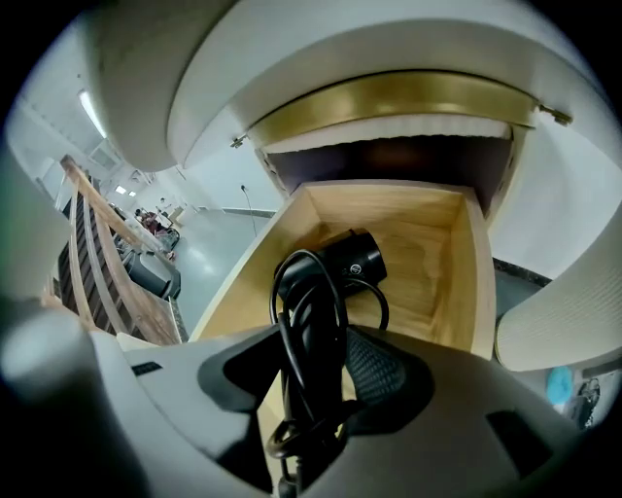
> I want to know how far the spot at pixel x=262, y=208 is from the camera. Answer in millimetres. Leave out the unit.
1455
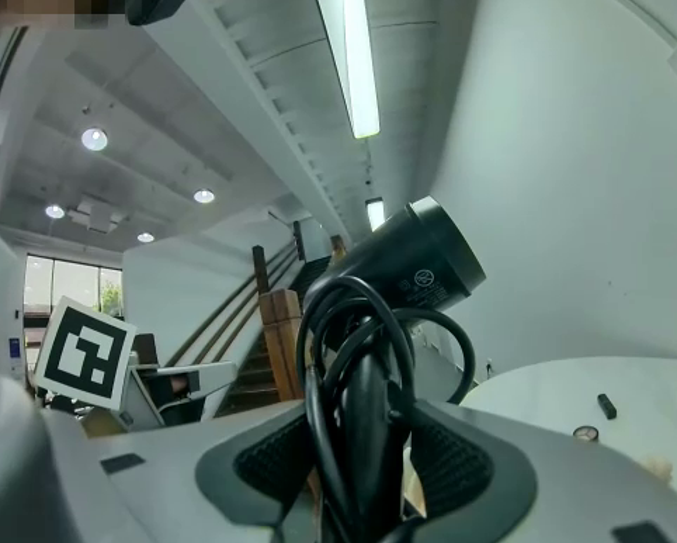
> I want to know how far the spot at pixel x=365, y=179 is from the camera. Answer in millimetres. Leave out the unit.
2555
